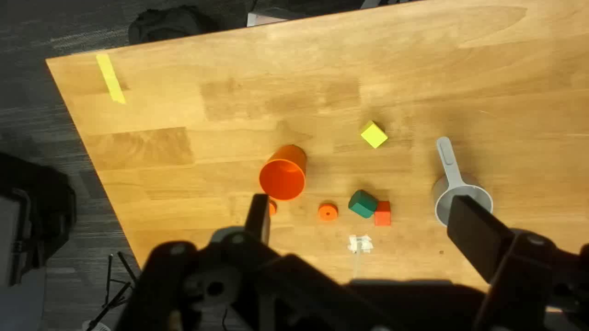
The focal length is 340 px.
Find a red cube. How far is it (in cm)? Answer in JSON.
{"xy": [383, 207], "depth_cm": 60.3}
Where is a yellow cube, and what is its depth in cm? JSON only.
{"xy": [373, 134], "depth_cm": 53.7}
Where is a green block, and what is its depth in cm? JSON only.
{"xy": [362, 203], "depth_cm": 58.5}
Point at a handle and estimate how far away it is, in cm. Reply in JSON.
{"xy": [442, 143], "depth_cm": 53.1}
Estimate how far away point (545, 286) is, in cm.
8.7
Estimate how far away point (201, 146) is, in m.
0.63
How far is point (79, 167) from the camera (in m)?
1.68
